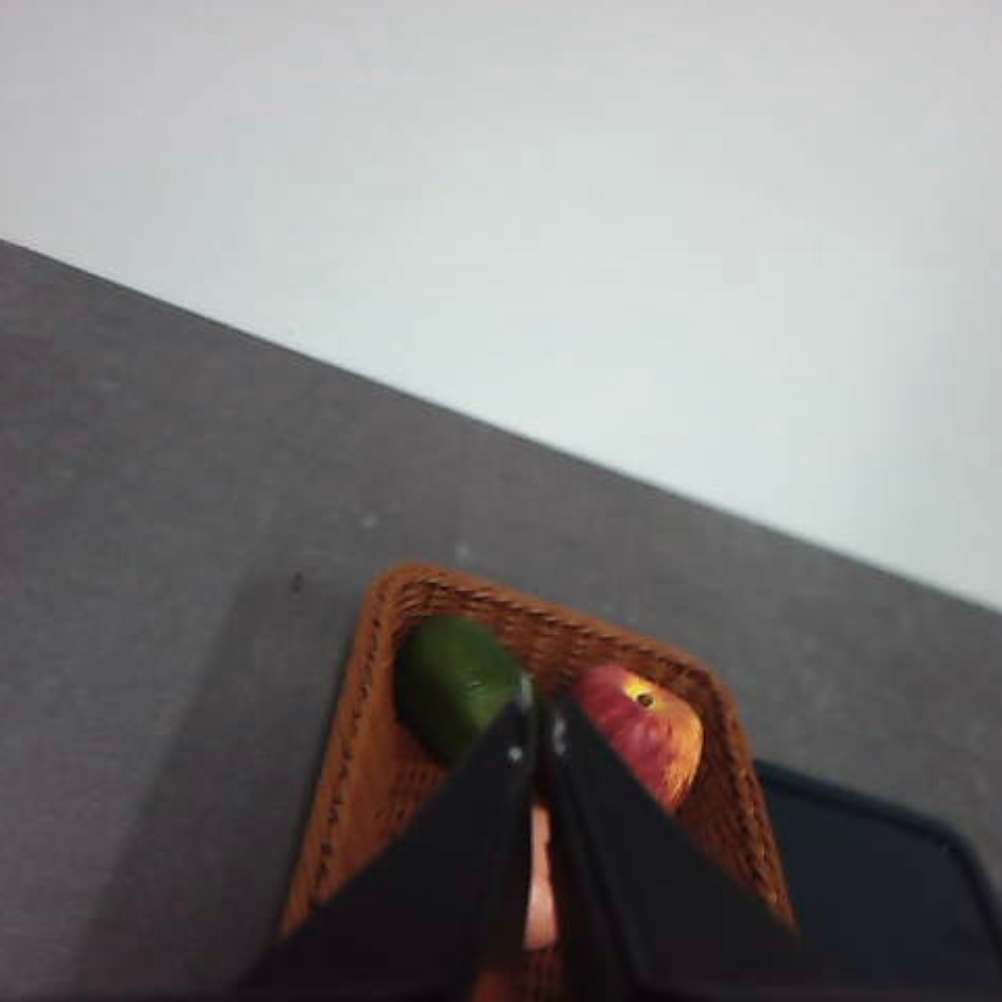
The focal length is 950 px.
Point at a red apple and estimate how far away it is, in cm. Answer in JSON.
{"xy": [654, 729], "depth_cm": 41.7}
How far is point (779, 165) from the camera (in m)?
0.678
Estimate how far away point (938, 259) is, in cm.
71.6
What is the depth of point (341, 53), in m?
0.638
